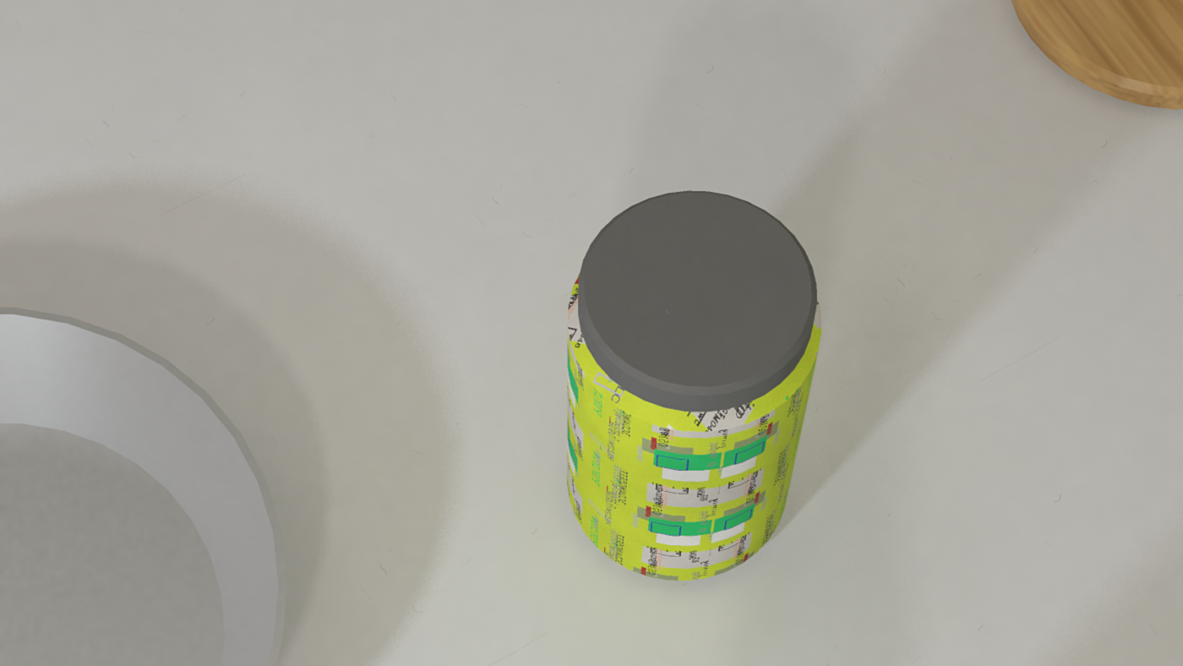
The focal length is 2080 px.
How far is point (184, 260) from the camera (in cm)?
83.2
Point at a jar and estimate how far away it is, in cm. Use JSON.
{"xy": [688, 382], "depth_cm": 64.3}
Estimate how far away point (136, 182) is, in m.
0.850
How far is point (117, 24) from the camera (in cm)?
89.1
